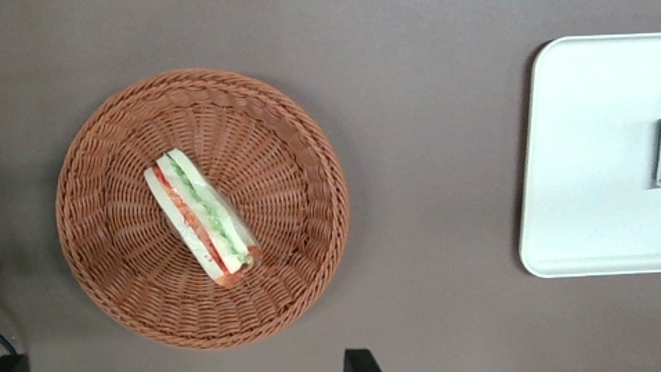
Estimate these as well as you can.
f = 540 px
Can I get the width of the round reddish-brown basket? Roughly is fine. -> approx. 29 cm
Camera-to-sandwich range? Roughly is fine. -> approx. 50 cm
From the camera, how far is the cream tray? Roughly is fine. -> approx. 58 cm
